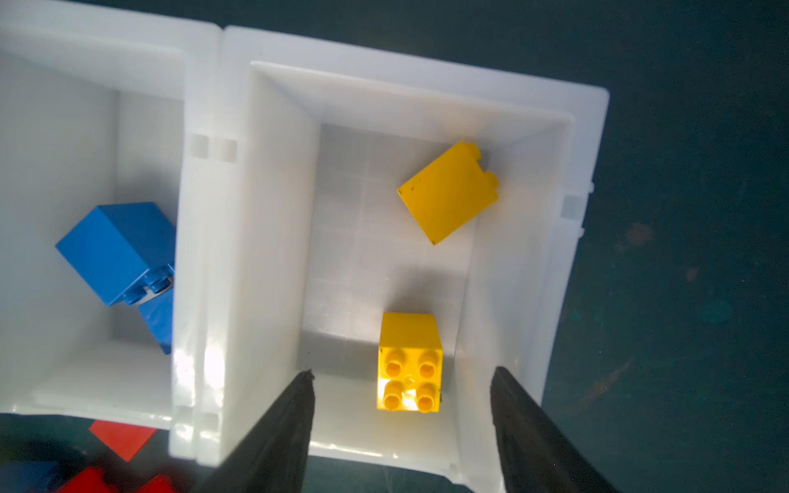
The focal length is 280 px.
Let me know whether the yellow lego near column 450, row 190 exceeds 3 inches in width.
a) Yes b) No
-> b
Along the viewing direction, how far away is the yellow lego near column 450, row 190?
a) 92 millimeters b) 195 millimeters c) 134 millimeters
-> c
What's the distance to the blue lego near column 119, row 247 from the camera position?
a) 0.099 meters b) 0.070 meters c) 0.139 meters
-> c
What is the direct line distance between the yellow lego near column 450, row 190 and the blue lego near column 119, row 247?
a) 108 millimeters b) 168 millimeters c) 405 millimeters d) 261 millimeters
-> b
